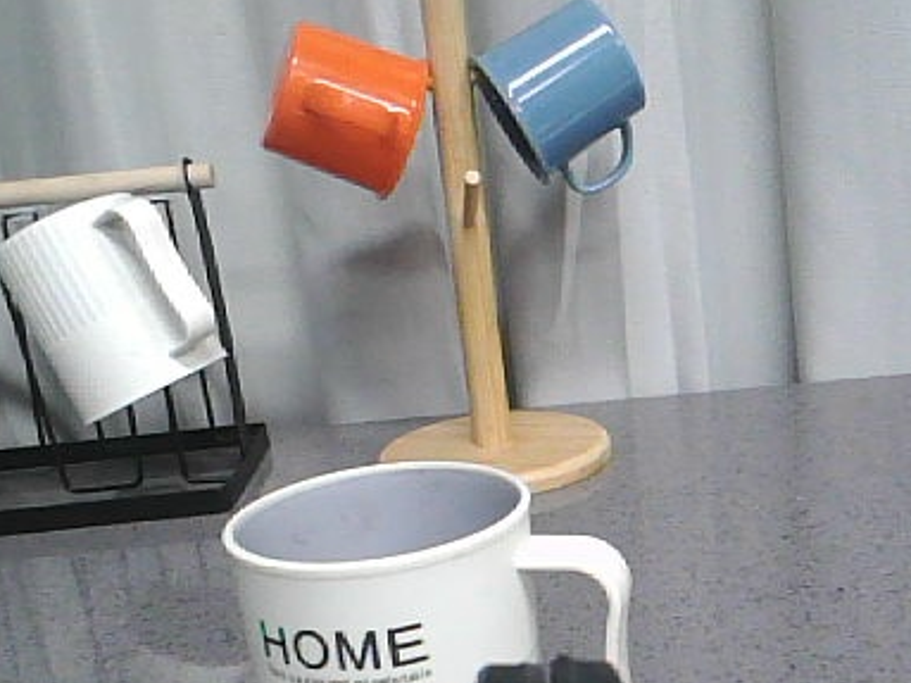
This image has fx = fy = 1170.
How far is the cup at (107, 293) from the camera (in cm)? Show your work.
True size ≈ 9.9 cm
Opposite edges: (65, 209), (154, 388)
Size in pixels = √((154 - 65)² + (388 - 209)²) = 200 px
Distance = focal length × true size / size in pixels = 1170 × 9.9 / 200 = 57.9 cm
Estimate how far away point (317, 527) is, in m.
0.35
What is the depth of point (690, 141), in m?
0.74
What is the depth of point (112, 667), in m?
0.46
